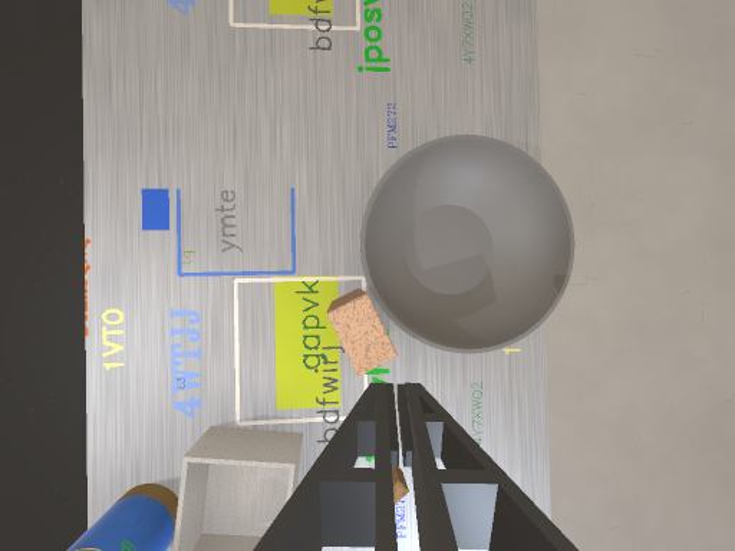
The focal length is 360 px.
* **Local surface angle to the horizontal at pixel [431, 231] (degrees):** 0 degrees
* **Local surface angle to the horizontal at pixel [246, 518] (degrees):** 0 degrees
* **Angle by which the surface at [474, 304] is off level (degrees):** 32 degrees
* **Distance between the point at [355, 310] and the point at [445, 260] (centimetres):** 13.1cm
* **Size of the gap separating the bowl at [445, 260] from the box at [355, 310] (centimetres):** 0.5cm
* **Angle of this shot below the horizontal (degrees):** 86 degrees
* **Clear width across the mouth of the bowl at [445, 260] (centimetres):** 14.2cm
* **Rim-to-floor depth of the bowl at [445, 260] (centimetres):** 4.5cm
